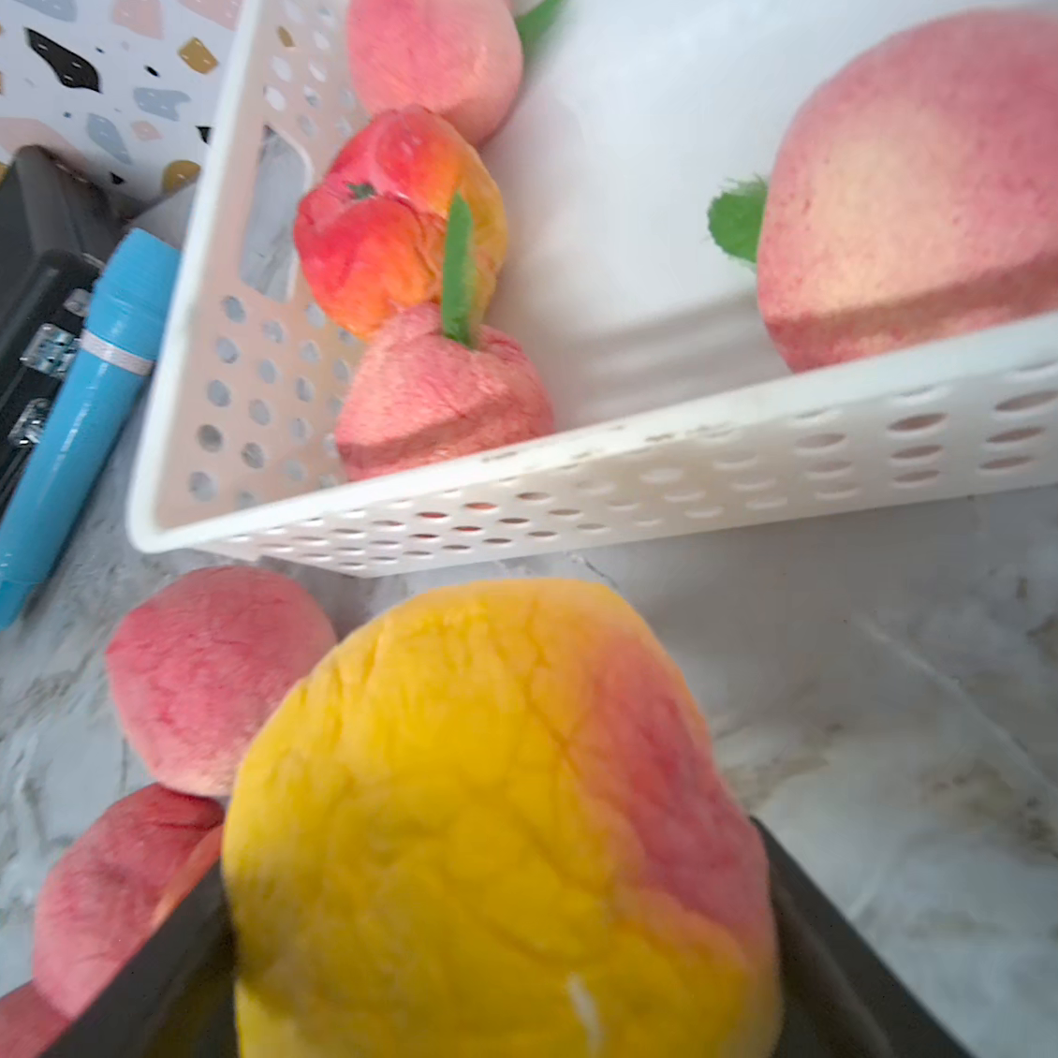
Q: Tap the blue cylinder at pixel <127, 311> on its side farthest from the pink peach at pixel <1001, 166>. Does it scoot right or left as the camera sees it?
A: Right
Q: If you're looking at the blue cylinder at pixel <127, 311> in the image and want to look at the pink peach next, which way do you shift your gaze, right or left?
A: Right
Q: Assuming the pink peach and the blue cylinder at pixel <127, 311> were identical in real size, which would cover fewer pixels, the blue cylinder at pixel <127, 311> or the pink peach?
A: The blue cylinder
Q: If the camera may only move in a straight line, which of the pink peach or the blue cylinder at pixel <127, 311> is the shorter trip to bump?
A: The pink peach
